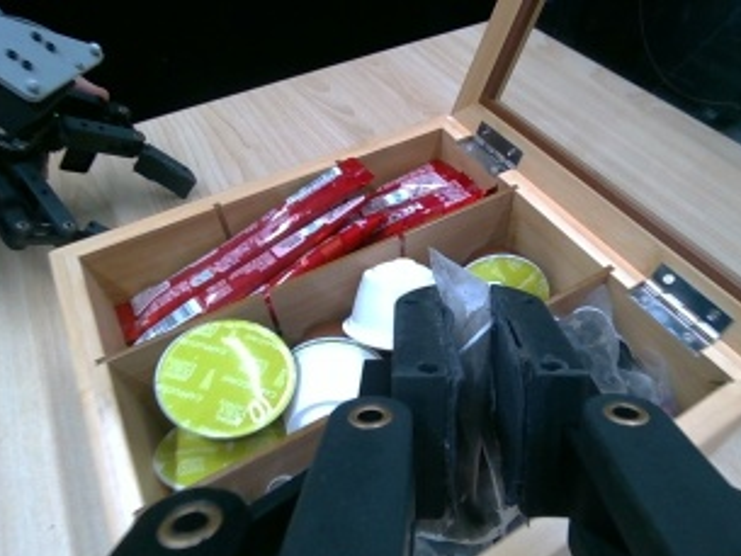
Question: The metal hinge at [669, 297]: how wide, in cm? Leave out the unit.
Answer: 2.0

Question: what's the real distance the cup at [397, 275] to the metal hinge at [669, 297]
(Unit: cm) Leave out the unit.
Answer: 11.9

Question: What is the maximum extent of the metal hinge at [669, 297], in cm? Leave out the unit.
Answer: 3.5

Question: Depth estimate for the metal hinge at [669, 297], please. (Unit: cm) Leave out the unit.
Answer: 22.9

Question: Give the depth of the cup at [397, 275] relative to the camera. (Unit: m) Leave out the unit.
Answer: 0.238

